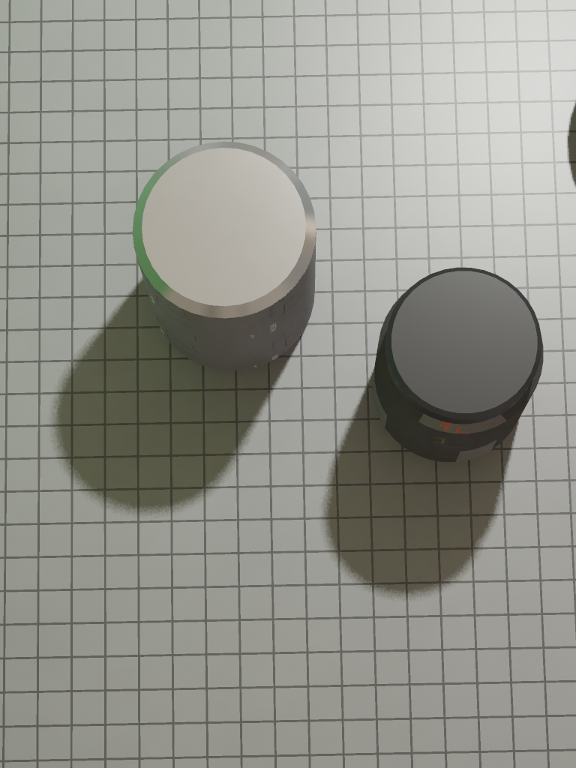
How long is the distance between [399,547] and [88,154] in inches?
9.06

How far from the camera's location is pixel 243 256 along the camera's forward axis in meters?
0.82

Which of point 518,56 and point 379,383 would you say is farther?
point 518,56

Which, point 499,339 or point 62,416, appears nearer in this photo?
point 499,339

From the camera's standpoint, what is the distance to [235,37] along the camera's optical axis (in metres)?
0.96

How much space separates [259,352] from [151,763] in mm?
184

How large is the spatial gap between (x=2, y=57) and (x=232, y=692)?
0.31m

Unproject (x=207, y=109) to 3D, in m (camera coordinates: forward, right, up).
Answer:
(0.951, -0.037, 0.127)

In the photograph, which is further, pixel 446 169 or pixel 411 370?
pixel 446 169

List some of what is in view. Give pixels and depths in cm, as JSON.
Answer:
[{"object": "can", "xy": [227, 254], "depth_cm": 82.4}]

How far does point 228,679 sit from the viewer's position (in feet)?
2.95

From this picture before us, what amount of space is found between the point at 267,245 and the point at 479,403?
0.11m

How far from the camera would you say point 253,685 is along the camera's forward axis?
2.947ft

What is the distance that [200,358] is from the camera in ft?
2.98

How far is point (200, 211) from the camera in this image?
0.83m

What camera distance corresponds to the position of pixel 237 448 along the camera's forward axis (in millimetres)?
919

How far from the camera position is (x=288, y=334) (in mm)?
895

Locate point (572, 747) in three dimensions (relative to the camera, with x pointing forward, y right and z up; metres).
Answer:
(0.892, 0.123, -0.158)
